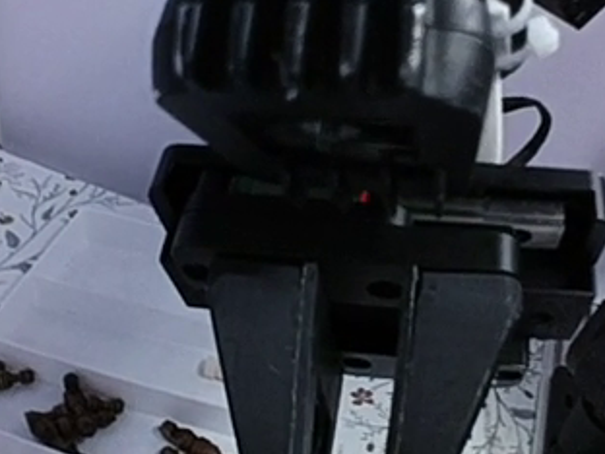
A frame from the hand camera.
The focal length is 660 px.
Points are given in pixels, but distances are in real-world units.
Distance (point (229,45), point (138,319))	50.7cm
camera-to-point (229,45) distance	6.0cm
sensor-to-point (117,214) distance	60.9cm
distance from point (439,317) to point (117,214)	53.0cm
